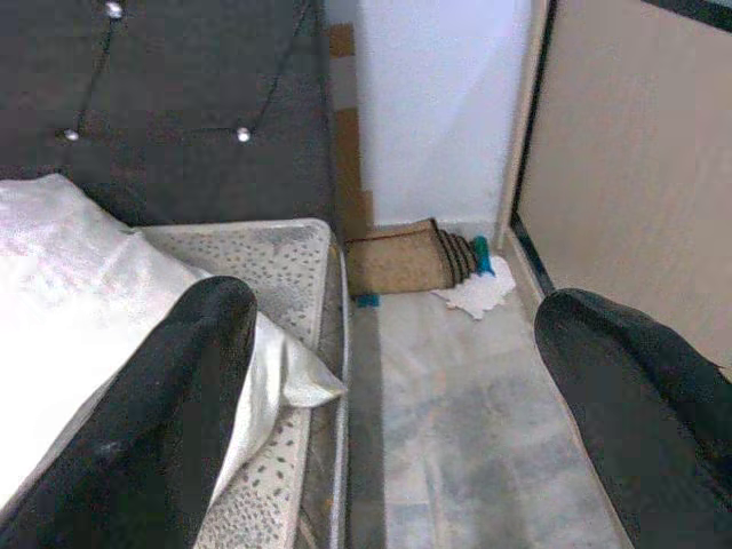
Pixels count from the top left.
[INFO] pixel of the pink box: No pink box in this image
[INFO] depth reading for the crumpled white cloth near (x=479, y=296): 1.209 m
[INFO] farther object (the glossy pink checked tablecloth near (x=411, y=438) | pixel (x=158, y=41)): Not in view
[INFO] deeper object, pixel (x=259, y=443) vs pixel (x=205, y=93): Pixel (x=205, y=93)
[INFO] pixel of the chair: Not found
